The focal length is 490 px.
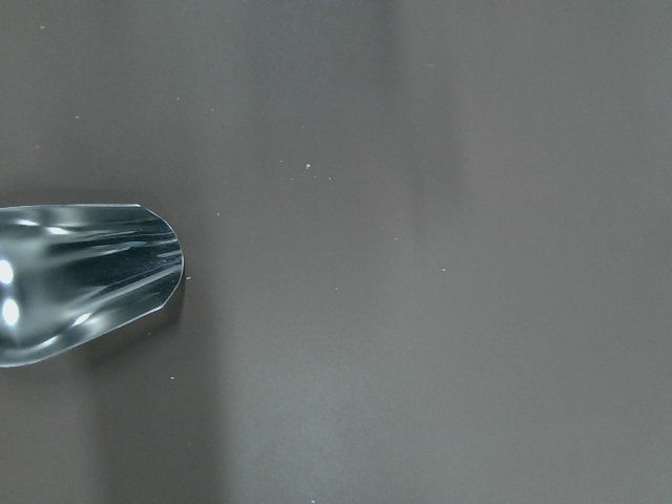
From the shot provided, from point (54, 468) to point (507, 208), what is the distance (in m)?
0.369

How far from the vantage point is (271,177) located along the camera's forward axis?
336mm

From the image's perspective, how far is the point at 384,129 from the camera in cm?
33.7

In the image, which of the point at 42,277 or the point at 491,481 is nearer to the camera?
the point at 42,277

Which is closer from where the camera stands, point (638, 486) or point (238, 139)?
point (238, 139)

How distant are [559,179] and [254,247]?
0.220m

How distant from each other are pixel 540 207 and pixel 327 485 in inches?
9.86

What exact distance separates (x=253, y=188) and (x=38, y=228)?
0.461 feet

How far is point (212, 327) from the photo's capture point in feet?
1.116

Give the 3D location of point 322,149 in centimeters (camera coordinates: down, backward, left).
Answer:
(-7.0, -33.6, 1.0)

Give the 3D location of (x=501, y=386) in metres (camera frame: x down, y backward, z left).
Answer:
(0.098, -0.350, -0.118)

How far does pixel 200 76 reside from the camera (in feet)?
1.086

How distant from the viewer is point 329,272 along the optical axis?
341 millimetres

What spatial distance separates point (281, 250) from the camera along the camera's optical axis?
1.112 feet

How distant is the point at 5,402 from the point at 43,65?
23.4cm

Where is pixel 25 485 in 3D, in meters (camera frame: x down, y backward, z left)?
(0.166, -0.340, 0.220)

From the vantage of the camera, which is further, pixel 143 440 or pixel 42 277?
pixel 143 440

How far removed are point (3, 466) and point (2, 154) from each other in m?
0.218

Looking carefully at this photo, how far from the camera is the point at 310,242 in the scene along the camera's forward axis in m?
0.339

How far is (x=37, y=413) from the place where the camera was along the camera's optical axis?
1.111 ft

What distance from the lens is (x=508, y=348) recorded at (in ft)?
1.144
